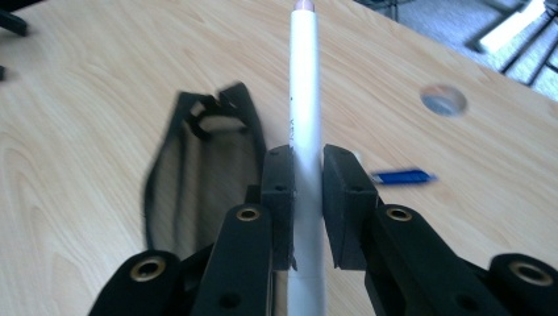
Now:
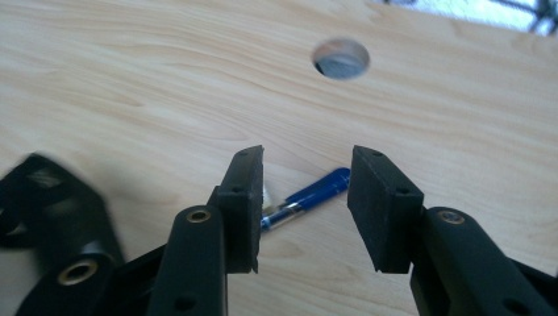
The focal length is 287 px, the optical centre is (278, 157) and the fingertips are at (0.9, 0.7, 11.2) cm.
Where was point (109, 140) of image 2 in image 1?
[263, 95]
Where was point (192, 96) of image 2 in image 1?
[326, 88]
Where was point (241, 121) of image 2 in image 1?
[354, 115]
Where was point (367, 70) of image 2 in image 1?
[462, 115]
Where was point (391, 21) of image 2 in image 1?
[496, 86]
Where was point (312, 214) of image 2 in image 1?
[386, 191]
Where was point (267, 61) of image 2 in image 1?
[386, 83]
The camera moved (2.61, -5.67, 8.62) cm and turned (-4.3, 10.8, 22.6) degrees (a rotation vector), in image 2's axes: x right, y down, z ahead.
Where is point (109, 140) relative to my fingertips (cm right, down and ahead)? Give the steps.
In image 1: (263, 95)
Lens distortion: small
Corrected for the turn = (263, 95) rotated by (4.3, -10.8, -22.6) degrees = (179, 92)
Disparity in x = 179 - 109 = 70 px
Pixels from centre = 179 - 278 = -99 px
Depth = (focal length * move right - pixels from centre * move ahead) / disparity = (287 * 2.61 - (-99) * 8.62) / 70 = (749.07 - (-853.38)) / 70 = 1602.45 / 70 = 22.9 cm
Right of the camera = (x - centre x) * depth / focal length = (109 - 278) * 22.9 / 287 = -13.5 cm
Down from the camera = (y - centre y) * depth / focal length = (140 - 157) * 22.9 / 287 = -1.4 cm
Offset = (right, down, depth) - fingertips = (-13.5, -1.4, 22.9) - (0.9, 0.7, 11.2) = (-14.4, -2.1, 11.7) cm
Between the fingers? no
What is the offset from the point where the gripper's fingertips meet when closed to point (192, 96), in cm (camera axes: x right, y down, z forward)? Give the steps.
In image 1: (326, 88)
Lens distortion: small
Corrected for the turn = (326, 88) rotated by (4.3, -10.8, -22.6) degrees = (238, 63)
Disparity in x = 238 - 192 = 46 px
Pixels from centre = 238 - 278 = -40 px
Depth = (focal length * move right - pixels from centre * move ahead) / disparity = (287 * 2.61 - (-40) * 8.62) / 46 = (749.07 - (-344.8)) / 46 = 1093.87 / 46 = 23.8 cm
Right of the camera = (x - centre x) * depth / focal length = (192 - 278) * 23.8 / 287 = -7.1 cm
Down from the camera = (y - centre y) * depth / focal length = (96 - 157) * 23.8 / 287 = -5.1 cm
Offset = (right, down, depth) - fingertips = (-7.1, -5.1, 23.8) - (0.9, 0.7, 11.2) = (-8.0, -5.8, 12.6) cm
Between the fingers? no
